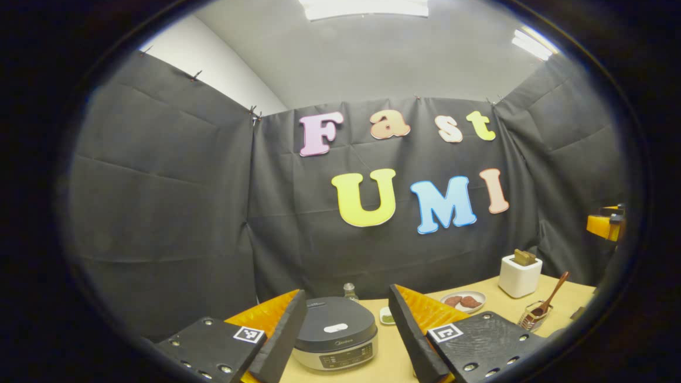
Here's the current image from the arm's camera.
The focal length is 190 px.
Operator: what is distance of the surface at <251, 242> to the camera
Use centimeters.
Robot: 101.1 cm
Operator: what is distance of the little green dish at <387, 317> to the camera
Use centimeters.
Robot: 57.8 cm
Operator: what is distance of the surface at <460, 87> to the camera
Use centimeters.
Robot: 203.1 cm
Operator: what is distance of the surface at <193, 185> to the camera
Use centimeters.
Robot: 72.7 cm
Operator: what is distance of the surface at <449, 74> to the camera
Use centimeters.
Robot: 188.4 cm
